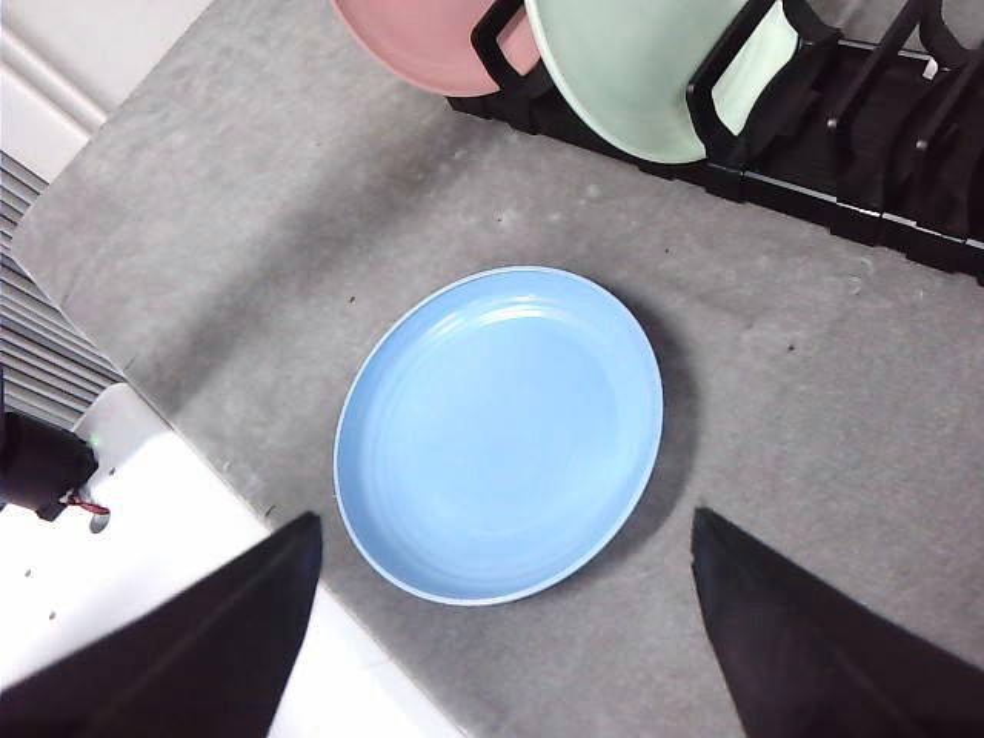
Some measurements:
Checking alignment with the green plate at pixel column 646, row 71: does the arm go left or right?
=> right
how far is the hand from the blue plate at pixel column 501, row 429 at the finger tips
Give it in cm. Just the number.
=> 27.5
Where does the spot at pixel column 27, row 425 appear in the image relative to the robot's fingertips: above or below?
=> above
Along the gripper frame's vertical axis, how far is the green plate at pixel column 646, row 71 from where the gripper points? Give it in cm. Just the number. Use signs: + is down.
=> -8.6
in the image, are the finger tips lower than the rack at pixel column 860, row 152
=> yes
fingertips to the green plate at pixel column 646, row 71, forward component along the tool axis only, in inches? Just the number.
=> 12.7
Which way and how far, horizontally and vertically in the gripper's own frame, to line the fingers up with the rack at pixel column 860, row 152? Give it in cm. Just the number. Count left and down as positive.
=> -18.3, -4.5
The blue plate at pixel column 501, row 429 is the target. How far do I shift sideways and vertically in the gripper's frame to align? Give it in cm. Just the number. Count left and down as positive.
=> 0.2, 10.6
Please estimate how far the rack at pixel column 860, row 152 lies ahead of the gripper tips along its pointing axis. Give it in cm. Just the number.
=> 27.1
